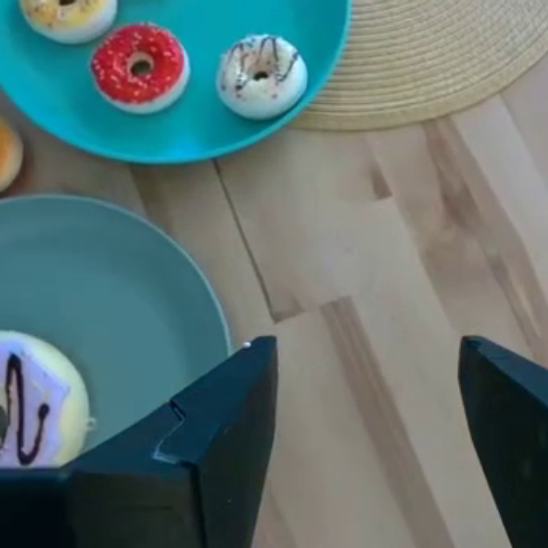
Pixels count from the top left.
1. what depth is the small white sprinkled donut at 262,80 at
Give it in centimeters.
26.7 cm.
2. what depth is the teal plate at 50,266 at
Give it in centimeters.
26.4 cm.
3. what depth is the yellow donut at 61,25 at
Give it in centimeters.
27.2 cm.
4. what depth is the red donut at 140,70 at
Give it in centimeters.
27.7 cm.
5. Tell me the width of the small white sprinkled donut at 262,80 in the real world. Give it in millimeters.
48 mm.
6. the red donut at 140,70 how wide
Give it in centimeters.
5.0 cm.
